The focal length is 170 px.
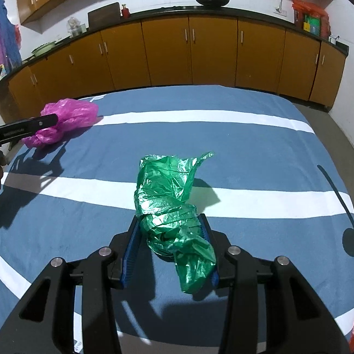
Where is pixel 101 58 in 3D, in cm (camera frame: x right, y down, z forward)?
(-67.2, -108.1, 112.6)

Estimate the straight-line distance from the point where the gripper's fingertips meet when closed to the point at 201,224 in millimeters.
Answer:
35

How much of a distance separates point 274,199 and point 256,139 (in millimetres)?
83

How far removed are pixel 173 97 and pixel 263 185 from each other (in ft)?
0.68

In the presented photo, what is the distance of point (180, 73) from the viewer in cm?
124.2

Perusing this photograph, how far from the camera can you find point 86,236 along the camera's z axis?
0.410ft

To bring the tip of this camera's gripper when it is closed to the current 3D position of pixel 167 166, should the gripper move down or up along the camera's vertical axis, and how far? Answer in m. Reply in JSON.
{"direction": "up", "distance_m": 0.044}

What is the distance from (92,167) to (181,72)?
137.7 centimetres

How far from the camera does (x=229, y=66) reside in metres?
1.11

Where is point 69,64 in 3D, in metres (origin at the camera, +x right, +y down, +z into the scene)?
(-1.066, -1.141, 1.134)

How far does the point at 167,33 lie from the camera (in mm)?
954

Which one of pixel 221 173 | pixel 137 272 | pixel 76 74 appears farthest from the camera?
pixel 76 74

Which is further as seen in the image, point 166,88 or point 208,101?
point 166,88

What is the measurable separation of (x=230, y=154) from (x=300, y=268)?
0.13 m

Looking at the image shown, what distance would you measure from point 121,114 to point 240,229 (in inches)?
9.29

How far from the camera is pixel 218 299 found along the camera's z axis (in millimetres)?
89

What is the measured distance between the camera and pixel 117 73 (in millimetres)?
1263

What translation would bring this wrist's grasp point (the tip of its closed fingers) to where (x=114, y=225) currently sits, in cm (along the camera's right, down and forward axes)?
(-4.8, 0.4, 0.3)

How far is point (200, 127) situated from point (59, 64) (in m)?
1.90

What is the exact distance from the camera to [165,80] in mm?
1306

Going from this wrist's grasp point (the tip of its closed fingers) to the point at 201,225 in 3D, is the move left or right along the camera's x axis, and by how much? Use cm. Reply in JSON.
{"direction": "right", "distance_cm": 1.9}

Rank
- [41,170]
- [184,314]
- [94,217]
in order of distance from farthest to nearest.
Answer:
1. [41,170]
2. [94,217]
3. [184,314]

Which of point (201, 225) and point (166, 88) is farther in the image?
point (166, 88)

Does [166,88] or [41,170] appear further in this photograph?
[166,88]

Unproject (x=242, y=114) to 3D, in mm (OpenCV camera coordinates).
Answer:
(95, -91, 219)

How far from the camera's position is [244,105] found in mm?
236

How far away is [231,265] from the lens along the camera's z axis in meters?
0.07
